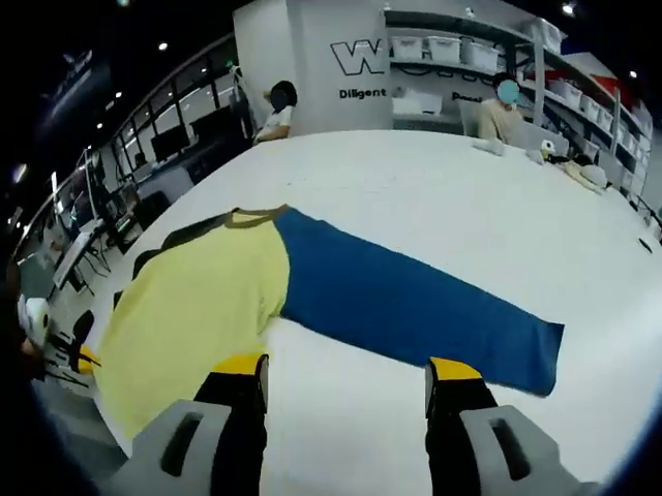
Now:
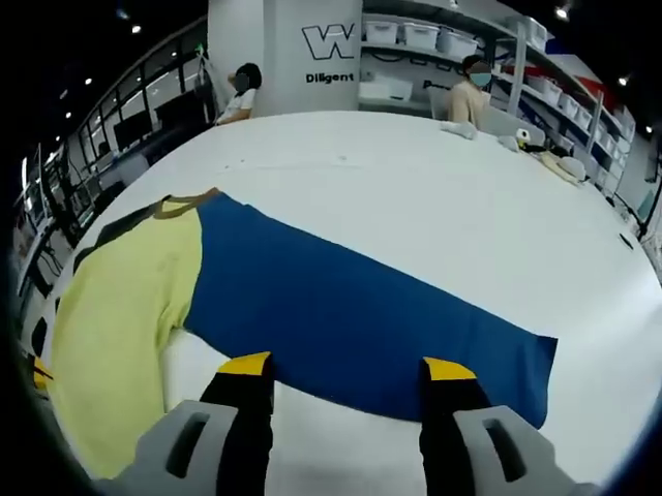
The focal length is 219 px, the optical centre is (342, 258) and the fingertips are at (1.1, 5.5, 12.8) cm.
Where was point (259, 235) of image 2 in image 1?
[334, 245]
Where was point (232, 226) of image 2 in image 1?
[310, 237]
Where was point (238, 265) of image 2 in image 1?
[323, 267]
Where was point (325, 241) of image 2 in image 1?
[389, 251]
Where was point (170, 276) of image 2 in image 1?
[260, 276]
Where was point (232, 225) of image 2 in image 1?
[309, 237]
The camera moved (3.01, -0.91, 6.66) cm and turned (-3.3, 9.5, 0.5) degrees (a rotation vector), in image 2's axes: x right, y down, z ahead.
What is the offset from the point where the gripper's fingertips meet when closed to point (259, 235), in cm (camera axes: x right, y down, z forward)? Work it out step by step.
Match in image 1: (334, 245)
Lens distortion: too large to triangulate
Depth by eye ~ 21.1 cm
Right of the camera ~ -8.5 cm
Down from the camera ~ -2.4 cm
Offset = (right, down, depth) - fingertips = (-8.5, -2.4, 21.1) - (1.1, 5.5, 12.8) = (-9.6, -7.9, 8.3) cm
If I closed now, would that point be between the fingertips? no
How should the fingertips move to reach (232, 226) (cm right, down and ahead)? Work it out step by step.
Match in image 1: (310, 237)
Lens distortion: too large to triangulate
Depth by eye ~ 22.1 cm
Right of the camera ~ -12.3 cm
Down from the camera ~ -3.6 cm
Offset = (right, down, depth) - fingertips = (-12.3, -3.6, 22.1) - (1.1, 5.5, 12.8) = (-13.4, -9.1, 9.3) cm
If I closed now, would that point be between the fingertips? no
